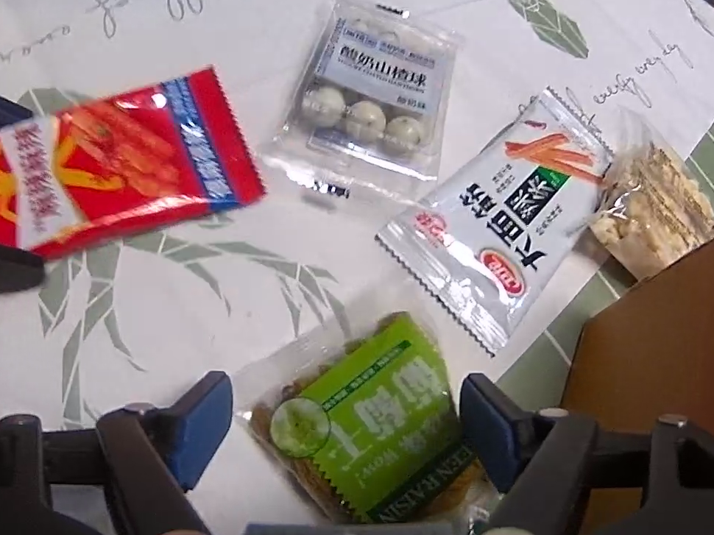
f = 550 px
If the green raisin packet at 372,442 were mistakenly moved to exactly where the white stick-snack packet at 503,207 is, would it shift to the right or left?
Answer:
right
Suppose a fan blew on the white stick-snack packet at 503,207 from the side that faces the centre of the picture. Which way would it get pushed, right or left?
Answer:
right
